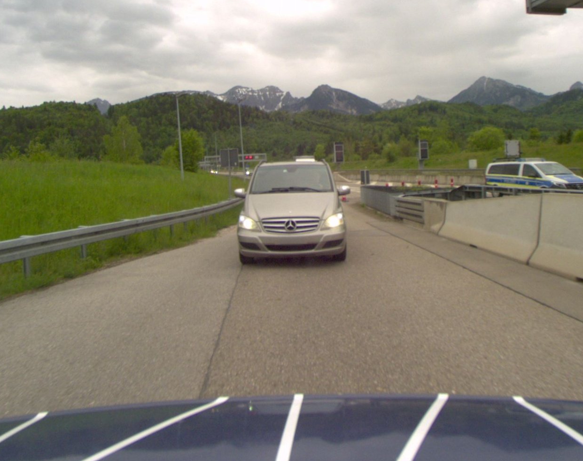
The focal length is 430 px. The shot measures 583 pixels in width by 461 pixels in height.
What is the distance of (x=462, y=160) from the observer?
233 feet

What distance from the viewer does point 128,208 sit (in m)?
14.8

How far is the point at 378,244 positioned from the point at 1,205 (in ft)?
31.0

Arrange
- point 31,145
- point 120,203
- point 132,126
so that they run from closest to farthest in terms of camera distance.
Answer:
point 120,203 → point 31,145 → point 132,126

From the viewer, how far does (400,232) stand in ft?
39.5

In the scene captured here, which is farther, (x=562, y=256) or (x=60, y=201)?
(x=60, y=201)

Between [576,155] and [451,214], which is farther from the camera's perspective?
[576,155]

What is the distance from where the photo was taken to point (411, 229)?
12707mm

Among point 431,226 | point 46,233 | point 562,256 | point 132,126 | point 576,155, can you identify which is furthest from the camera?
point 132,126

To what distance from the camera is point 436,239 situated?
10.3 meters

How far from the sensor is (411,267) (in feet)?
24.9

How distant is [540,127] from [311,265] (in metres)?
64.5

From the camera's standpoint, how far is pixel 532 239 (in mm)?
6844

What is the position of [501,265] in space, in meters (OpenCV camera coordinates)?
(3.64, 0.58, 7.44)

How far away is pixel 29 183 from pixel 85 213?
14.0ft

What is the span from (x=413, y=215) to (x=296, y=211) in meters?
6.34

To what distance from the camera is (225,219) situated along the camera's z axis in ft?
47.1

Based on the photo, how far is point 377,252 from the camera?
29.8 ft

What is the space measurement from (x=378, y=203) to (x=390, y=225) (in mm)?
3935

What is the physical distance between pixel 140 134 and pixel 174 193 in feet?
156

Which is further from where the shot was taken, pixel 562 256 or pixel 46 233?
pixel 46 233

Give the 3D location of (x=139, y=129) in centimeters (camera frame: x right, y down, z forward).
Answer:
(-2201, -1481, 6160)

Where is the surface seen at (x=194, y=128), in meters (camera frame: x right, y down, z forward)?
(-12.81, -13.60, 55.76)
